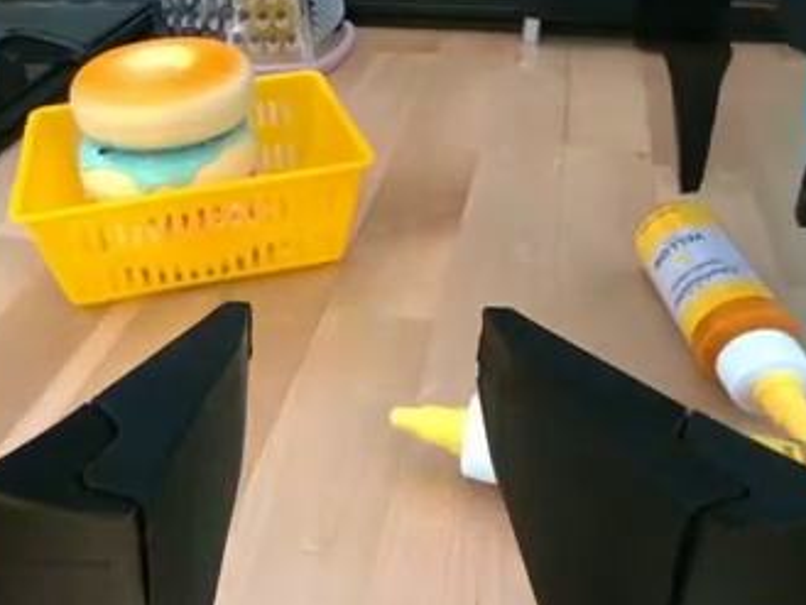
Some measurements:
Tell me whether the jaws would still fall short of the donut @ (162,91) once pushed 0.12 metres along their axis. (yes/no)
Yes.
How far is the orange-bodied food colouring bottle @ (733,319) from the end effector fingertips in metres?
Roughly 0.220 metres.
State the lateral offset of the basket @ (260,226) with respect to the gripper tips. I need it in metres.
0.022 metres left.
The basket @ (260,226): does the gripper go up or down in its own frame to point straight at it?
Down.
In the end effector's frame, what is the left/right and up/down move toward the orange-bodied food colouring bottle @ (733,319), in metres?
0.145 metres right / 0.077 metres down.
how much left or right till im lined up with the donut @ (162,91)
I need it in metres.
0.063 metres left.
